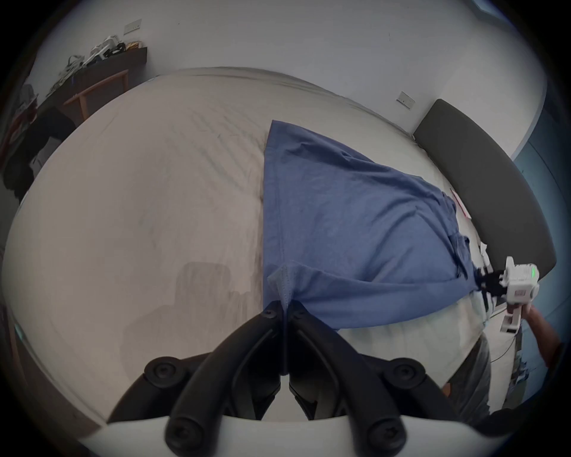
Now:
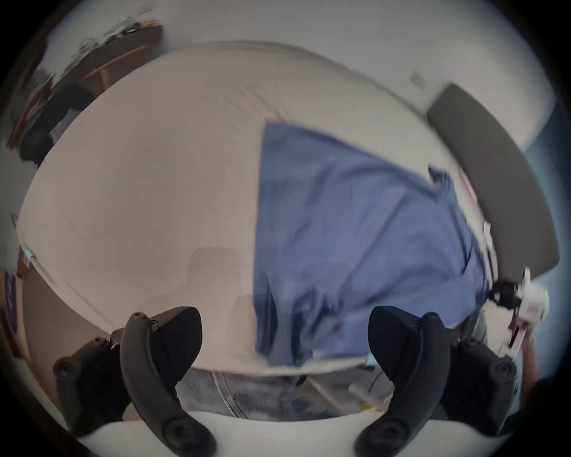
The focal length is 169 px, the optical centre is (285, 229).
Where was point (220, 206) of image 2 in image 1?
[205, 323]
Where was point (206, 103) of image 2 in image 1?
[173, 154]
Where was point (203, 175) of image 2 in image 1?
[176, 279]
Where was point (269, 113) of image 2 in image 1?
[252, 161]
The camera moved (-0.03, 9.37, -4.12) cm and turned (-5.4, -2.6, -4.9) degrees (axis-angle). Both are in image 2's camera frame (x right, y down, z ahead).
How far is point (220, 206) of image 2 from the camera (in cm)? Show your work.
Same point in image 1: (205, 323)
Lens distortion: too large to triangulate
Depth ≈ 18.1 cm
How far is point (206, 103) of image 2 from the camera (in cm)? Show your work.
Same point in image 1: (173, 154)
Lens distortion: too large to triangulate
Depth ≈ 25.0 cm
